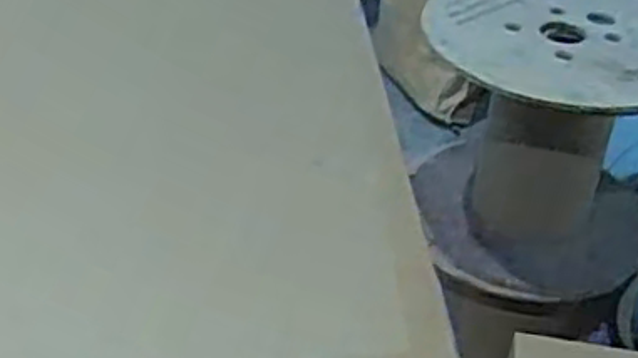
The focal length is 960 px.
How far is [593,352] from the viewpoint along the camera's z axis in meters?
1.127

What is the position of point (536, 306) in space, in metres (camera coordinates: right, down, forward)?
(0.280, 0.165, 1.234)

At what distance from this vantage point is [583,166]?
4.307ft

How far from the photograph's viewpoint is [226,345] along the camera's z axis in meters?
0.513

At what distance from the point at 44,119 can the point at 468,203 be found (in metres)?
0.713

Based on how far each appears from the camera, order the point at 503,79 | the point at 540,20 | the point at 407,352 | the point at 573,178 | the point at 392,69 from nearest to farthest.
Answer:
the point at 407,352 < the point at 503,79 < the point at 540,20 < the point at 573,178 < the point at 392,69

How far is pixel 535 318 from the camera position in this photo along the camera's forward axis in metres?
1.241

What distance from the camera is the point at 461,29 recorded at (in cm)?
113.8

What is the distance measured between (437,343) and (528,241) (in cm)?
80.6

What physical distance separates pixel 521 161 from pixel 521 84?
0.243 m

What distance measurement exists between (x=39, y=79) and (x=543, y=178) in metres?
0.781

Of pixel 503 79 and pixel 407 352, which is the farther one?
pixel 503 79

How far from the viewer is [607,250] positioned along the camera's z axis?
50.53 inches

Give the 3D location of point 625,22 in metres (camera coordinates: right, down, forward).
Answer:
(0.382, -0.195, 1.180)

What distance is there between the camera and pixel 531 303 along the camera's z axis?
122.9 cm

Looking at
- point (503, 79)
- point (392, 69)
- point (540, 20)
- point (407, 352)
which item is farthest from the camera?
point (392, 69)

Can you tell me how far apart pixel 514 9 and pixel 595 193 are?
12.93 inches

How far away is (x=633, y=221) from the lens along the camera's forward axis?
1.325 metres

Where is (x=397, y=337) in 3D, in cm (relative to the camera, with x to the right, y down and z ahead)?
(4.3, 8.6, 52.6)

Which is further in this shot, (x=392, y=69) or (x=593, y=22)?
(x=392, y=69)

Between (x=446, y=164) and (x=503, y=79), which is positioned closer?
(x=503, y=79)

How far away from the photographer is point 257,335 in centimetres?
52.2

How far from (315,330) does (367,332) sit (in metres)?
0.029
